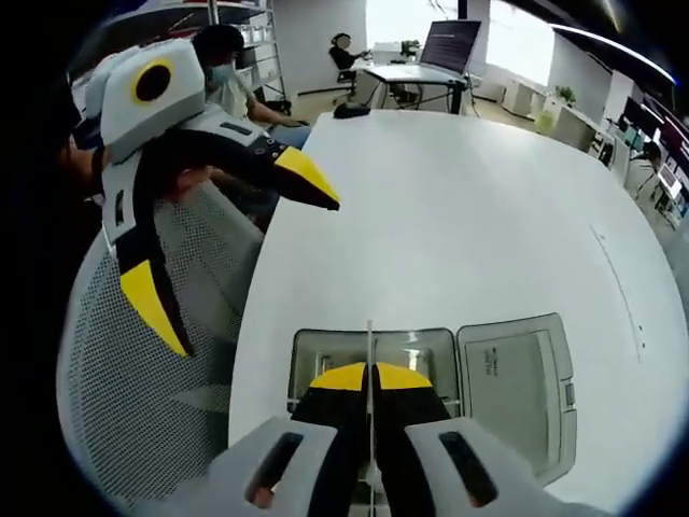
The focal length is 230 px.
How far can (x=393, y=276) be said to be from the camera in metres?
0.236

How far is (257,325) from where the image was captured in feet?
0.681

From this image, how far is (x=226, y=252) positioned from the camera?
0.232m

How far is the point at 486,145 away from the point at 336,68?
4.201 m

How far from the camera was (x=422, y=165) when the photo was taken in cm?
36.0

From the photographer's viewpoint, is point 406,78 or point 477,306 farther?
point 406,78

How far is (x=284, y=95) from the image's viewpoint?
9.661ft

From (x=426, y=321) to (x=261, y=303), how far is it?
0.170 m

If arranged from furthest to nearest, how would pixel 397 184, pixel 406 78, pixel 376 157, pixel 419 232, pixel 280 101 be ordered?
pixel 280 101 > pixel 406 78 > pixel 376 157 > pixel 397 184 > pixel 419 232

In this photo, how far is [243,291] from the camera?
0.247 meters

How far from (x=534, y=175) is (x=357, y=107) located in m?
0.470

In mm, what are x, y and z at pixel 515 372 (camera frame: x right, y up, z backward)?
(124, -89, -137)

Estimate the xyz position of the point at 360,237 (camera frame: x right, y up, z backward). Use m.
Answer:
(-0.002, 0.029, -0.269)

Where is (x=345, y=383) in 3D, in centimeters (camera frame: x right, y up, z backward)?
(-0.7, -4.9, -8.2)

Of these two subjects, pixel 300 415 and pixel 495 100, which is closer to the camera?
pixel 300 415

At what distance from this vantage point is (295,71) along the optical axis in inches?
117.41

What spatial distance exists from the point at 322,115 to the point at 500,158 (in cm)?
48.4

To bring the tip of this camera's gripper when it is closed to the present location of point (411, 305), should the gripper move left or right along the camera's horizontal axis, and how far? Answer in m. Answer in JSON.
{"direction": "right", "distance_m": 0.037}

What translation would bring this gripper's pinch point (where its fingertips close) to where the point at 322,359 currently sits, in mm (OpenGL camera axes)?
(-46, -30, -58)

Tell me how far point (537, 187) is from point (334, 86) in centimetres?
445.2

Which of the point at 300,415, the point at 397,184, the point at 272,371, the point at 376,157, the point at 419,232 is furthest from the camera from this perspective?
the point at 376,157

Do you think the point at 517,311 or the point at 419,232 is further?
the point at 419,232

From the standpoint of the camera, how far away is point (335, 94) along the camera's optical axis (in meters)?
3.405

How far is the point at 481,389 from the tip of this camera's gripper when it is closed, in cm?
8.7

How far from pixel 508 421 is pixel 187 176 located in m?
0.308

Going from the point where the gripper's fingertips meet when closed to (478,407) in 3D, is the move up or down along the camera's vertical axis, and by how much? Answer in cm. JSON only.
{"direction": "down", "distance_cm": 5.0}

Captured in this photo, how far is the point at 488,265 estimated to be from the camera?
237 millimetres
